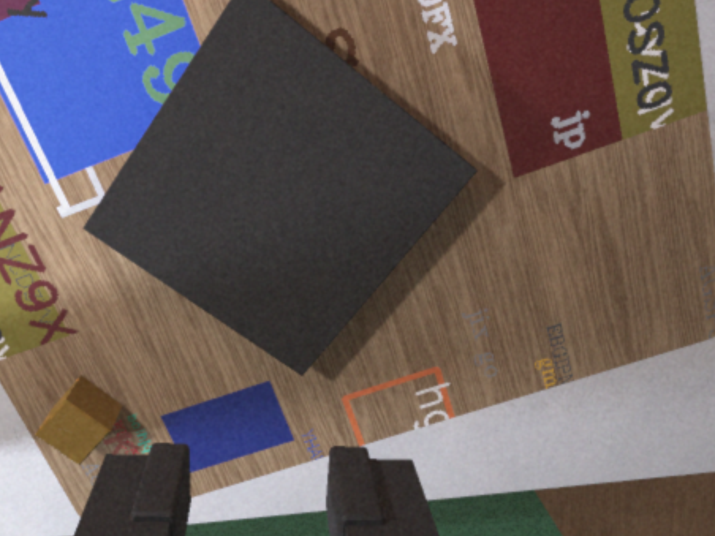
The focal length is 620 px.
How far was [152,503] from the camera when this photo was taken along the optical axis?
3.40 inches

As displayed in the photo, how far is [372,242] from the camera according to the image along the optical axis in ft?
1.08

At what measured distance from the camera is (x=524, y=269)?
373 mm

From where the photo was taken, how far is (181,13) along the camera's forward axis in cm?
30.6

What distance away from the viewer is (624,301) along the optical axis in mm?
387

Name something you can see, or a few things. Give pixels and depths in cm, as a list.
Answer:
- block (79, 421): 33.0 cm
- box (276, 184): 31.2 cm

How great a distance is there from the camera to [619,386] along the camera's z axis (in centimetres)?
40.5

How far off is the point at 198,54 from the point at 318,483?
0.27m

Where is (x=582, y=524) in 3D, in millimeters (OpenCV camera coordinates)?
(425, 496, 1235)

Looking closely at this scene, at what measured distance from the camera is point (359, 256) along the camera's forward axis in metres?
0.33

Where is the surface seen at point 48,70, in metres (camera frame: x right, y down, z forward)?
(-0.160, -0.102, 0.304)

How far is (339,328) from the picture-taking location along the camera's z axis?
34.1cm
